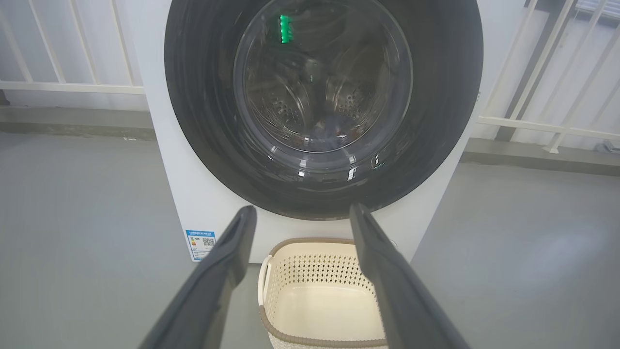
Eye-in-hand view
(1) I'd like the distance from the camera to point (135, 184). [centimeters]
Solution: 83.3 centimeters or so.
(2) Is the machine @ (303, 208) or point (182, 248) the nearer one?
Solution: The closer one is the machine @ (303, 208).
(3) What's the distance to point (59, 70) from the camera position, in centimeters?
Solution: 98.0 centimeters.
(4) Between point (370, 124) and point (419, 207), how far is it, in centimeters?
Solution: That's roughly 23.8 centimeters.
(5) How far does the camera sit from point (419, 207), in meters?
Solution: Around 0.540 meters.
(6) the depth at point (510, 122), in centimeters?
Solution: Maybe 130.7 centimeters.
